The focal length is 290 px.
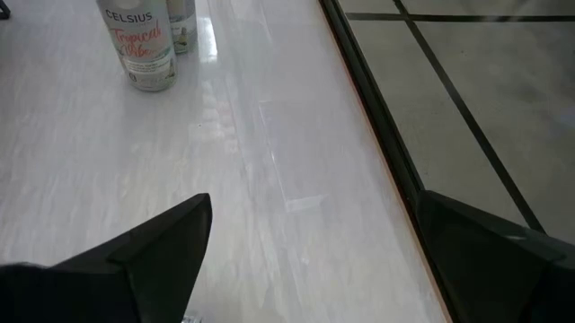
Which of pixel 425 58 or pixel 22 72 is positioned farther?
pixel 425 58

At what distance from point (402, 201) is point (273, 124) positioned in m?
0.174

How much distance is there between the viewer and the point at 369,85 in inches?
15.19

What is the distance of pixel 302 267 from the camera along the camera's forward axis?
0.276m

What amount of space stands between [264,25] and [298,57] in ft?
0.248

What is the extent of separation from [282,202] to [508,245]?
0.787 feet

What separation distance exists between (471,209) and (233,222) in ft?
0.739

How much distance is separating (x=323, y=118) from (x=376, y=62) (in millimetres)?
1566

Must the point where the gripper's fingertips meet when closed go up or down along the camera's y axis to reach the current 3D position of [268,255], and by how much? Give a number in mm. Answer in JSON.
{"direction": "down", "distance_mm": 71}

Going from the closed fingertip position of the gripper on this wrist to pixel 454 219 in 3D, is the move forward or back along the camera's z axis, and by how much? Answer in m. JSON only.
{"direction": "back", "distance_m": 0.020}

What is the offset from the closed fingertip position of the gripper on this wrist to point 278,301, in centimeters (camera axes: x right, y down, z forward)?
(-1.7, 10.7, 15.0)

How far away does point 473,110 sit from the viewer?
1.713 m

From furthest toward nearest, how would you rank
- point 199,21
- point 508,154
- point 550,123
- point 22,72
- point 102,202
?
point 550,123 → point 508,154 → point 199,21 → point 22,72 → point 102,202

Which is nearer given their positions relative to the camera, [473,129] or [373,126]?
[373,126]

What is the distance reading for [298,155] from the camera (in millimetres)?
332

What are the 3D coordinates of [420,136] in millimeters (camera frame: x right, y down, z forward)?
(711, -129, 1525)

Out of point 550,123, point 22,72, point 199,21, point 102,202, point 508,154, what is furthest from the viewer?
point 550,123

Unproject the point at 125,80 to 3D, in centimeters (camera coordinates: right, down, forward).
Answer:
(-18.7, -9.4, 33.6)

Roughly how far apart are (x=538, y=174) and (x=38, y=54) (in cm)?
207.6

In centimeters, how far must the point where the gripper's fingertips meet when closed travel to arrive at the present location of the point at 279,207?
19.3

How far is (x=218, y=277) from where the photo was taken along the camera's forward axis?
25.9 cm

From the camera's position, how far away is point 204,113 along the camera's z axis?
1.096ft

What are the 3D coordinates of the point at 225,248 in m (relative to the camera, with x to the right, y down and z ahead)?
(-0.057, 0.082, 0.271)

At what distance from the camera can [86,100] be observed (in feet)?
1.033

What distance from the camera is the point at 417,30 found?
2005mm

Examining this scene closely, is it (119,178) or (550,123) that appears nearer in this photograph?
(119,178)

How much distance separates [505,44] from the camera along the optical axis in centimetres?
214.4
